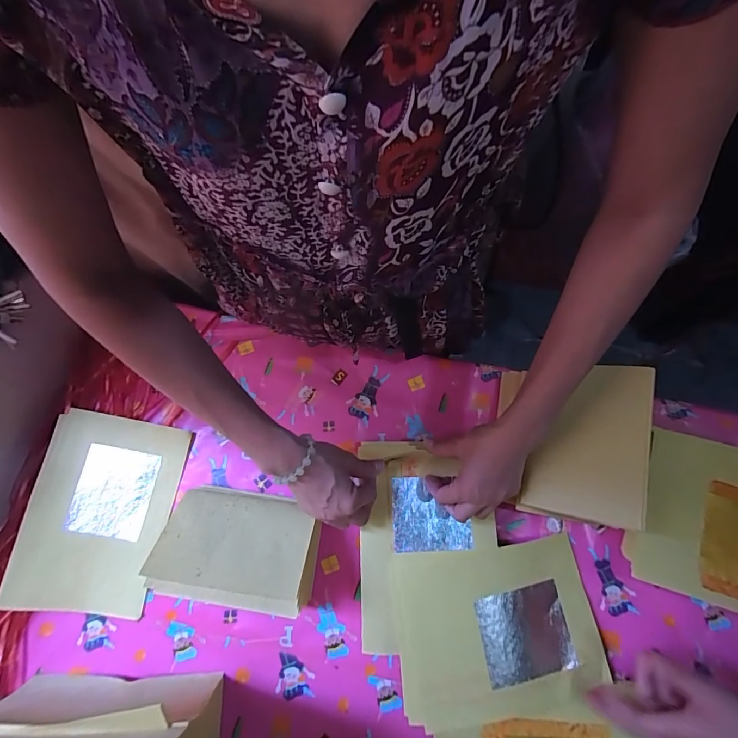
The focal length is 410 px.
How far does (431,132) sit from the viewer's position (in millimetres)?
200

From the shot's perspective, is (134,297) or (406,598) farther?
(406,598)

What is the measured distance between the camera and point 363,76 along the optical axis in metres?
0.19

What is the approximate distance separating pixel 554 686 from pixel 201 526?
1.396ft

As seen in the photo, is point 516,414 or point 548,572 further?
point 548,572

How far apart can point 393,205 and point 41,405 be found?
0.55 metres

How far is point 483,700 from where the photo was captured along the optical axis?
441 millimetres

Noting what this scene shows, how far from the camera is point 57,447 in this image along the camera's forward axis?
0.53m

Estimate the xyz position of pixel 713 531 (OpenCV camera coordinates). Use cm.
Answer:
(38.7, 18.2, 46.9)

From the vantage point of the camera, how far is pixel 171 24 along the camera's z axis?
0.545ft

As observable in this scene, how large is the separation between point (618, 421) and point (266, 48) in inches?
17.48

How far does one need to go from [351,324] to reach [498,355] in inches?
35.35

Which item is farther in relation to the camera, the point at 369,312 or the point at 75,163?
the point at 369,312

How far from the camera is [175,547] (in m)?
0.45

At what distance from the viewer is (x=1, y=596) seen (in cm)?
48.5

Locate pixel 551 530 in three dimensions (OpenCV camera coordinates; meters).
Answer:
(0.226, 0.200, 0.516)

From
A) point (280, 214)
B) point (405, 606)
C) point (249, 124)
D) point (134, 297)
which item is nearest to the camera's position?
point (249, 124)

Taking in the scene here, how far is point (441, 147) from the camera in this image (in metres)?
0.21

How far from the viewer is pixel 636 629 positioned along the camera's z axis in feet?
1.60

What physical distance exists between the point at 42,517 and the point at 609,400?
683 millimetres

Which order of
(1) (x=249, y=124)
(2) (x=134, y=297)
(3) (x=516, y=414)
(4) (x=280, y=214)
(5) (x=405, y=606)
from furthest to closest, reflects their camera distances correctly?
(5) (x=405, y=606)
(3) (x=516, y=414)
(2) (x=134, y=297)
(4) (x=280, y=214)
(1) (x=249, y=124)

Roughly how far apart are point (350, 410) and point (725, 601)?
18.25 inches

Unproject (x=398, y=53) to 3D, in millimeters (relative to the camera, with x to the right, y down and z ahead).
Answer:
(13, -139, 179)
